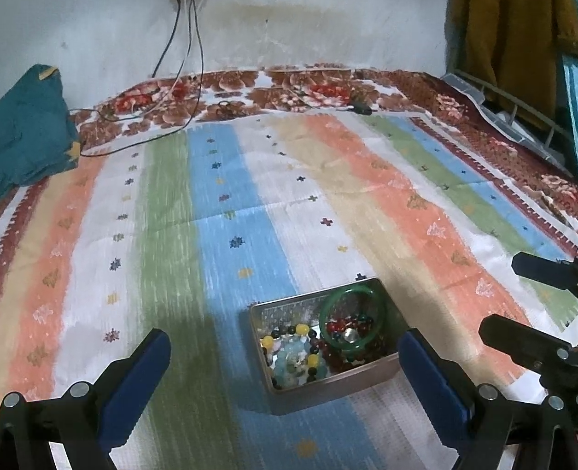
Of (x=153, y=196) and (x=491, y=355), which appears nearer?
(x=491, y=355)

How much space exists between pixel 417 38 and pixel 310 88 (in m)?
0.645

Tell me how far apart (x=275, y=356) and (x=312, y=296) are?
76mm

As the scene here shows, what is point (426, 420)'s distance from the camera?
8.40 inches

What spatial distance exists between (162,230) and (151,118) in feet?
1.732

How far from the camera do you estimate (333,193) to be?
494mm

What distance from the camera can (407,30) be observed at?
3.054ft

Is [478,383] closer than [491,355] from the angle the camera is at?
Yes

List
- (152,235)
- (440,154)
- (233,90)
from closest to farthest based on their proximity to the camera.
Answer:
(152,235)
(440,154)
(233,90)

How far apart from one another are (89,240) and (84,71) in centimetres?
79.7

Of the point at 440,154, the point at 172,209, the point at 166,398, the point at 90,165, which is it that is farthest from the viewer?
the point at 440,154

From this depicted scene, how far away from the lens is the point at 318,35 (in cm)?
89.8

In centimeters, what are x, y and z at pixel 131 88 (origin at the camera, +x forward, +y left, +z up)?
(81.5, 56.6, 54.4)

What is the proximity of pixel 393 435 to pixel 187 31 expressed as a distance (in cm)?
115.5

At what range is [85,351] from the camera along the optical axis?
253 millimetres

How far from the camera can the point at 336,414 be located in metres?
0.230

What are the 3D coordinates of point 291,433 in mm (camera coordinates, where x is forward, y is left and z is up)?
(216, -3, -183)

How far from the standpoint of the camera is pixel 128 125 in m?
0.713

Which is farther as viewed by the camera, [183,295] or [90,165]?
[90,165]

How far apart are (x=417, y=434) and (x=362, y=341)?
0.403ft

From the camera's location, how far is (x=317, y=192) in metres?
0.493

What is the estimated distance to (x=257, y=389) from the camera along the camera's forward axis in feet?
0.820

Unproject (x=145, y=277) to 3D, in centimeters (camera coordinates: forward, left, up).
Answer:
(34.4, 19.3, -5.5)
